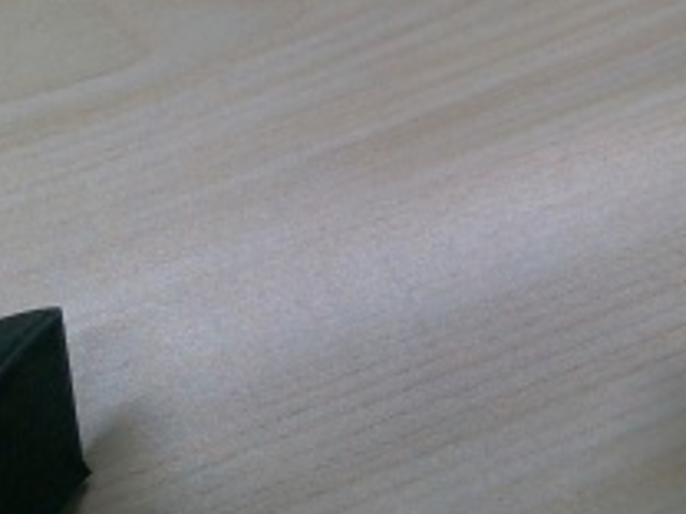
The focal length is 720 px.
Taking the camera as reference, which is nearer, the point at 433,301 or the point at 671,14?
the point at 433,301

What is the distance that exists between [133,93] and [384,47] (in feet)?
0.21

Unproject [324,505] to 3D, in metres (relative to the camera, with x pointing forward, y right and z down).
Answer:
(0.129, -0.003, 0.046)

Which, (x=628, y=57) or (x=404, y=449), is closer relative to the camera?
(x=404, y=449)

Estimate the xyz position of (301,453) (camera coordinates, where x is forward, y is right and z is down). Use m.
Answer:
(0.134, -0.008, 0.037)

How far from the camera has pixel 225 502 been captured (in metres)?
0.13

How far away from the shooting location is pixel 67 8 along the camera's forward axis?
19.9cm

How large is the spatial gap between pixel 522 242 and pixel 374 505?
0.07 m

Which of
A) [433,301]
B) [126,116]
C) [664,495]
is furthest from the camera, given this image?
[126,116]

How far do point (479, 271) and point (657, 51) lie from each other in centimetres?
8.6

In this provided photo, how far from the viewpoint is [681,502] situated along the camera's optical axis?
0.421ft

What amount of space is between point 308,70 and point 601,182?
7.7 centimetres

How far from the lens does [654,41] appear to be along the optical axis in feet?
0.63

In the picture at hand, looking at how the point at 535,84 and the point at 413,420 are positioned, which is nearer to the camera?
the point at 413,420

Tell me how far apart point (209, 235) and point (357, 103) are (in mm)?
51

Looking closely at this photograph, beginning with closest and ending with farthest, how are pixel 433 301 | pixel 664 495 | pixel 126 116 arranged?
pixel 664 495 < pixel 433 301 < pixel 126 116

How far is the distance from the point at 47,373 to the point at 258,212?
0.08 m

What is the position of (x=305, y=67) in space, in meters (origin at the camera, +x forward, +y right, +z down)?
(0.186, -0.010, -0.048)

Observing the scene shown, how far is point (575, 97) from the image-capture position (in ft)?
0.59

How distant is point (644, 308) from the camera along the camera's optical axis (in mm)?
149

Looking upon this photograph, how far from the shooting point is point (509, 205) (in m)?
0.16

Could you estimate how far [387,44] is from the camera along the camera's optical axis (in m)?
0.19

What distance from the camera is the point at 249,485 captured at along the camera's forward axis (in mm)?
131
